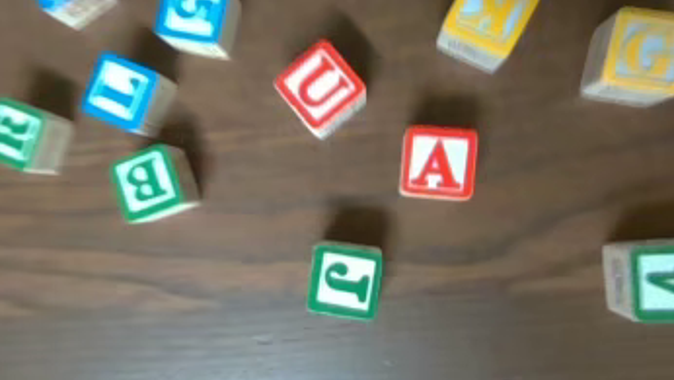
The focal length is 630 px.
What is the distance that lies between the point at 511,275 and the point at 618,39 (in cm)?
10.9

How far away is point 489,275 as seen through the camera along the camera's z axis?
1.010 feet

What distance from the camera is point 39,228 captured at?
321mm

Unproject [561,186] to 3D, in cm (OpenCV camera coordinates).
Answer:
(10.0, -0.1, 30.7)

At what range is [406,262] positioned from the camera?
31.0 centimetres

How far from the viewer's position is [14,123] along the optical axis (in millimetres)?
292

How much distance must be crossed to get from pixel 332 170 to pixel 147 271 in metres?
0.11

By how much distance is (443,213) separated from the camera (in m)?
0.31

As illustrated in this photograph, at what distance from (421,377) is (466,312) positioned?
0.123 ft

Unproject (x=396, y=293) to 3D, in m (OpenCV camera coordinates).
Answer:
(0.027, 0.050, 0.310)

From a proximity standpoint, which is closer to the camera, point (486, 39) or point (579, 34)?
point (486, 39)

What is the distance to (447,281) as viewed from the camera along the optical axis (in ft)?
1.01

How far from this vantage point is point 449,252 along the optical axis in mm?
309

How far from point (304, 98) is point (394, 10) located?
6.8cm

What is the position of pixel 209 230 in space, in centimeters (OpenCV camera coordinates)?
(-6.5, 2.1, 31.6)

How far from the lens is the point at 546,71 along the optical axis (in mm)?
309

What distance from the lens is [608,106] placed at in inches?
12.10

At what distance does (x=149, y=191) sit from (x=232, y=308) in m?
0.07

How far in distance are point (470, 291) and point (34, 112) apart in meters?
0.23

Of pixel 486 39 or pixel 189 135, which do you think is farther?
pixel 189 135

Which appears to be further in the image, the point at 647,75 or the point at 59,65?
the point at 59,65
